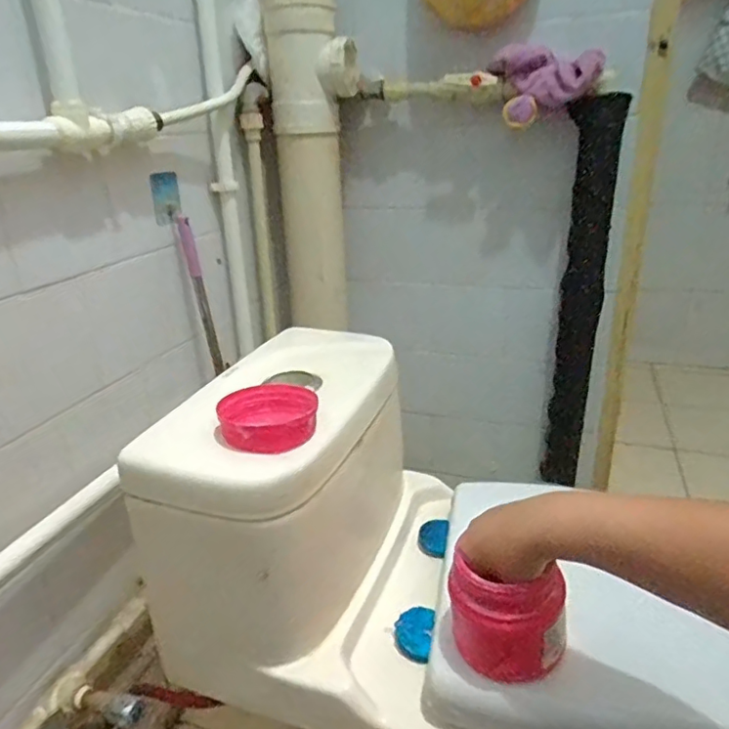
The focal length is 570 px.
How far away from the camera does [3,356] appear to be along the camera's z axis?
608 mm

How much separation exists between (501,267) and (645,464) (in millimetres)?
907

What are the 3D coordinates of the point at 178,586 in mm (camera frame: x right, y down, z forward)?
(-181, 216, 554)

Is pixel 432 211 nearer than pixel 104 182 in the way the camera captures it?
No

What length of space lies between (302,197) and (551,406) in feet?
2.165

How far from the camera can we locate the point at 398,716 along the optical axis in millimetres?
538

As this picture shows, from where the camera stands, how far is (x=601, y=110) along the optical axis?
90.6cm

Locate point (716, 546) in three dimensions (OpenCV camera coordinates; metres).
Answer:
(0.222, 0.115, 0.359)

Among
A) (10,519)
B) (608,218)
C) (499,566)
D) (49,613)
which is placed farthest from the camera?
(608,218)

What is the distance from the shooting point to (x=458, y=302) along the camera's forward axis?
1206 mm

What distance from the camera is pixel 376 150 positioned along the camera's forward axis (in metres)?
1.115

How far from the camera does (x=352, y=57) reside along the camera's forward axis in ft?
3.119

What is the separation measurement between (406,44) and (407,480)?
2.611ft

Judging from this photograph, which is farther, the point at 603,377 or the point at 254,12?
the point at 603,377

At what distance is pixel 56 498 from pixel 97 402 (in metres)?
0.129

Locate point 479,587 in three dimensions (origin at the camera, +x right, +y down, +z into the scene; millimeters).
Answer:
(95, 184, 470)

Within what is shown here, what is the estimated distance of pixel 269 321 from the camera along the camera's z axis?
109.7 centimetres

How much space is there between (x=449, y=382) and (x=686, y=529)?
0.911 metres

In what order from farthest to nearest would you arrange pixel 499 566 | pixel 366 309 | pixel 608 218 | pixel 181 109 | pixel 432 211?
1. pixel 366 309
2. pixel 432 211
3. pixel 608 218
4. pixel 181 109
5. pixel 499 566

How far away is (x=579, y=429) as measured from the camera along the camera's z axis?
1.189 m

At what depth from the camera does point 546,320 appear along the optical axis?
1136mm

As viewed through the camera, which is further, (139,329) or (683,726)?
(139,329)

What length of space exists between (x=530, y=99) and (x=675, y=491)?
49.63 inches
